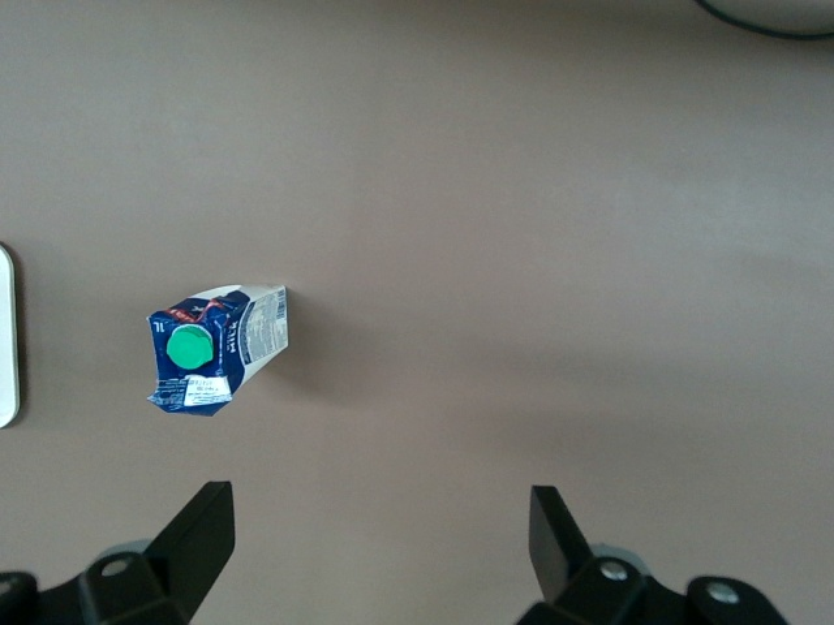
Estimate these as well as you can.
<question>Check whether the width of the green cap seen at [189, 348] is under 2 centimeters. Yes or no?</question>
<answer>no</answer>
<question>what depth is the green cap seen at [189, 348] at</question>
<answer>The green cap seen at [189, 348] sits about 36.8 centimeters away.</answer>
